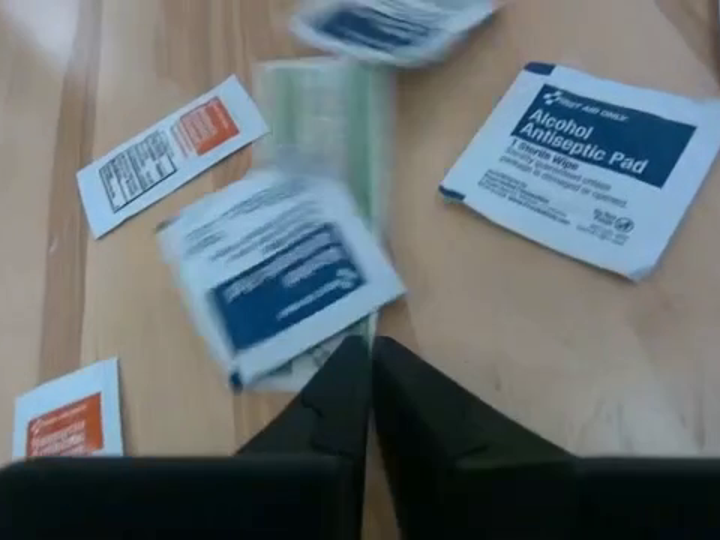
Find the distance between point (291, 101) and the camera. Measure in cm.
13.6cm
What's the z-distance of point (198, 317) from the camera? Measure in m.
0.115m
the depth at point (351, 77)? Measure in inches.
5.3in
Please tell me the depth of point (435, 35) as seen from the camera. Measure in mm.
134mm
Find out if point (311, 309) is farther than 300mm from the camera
nope
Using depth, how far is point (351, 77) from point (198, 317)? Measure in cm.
7.7cm
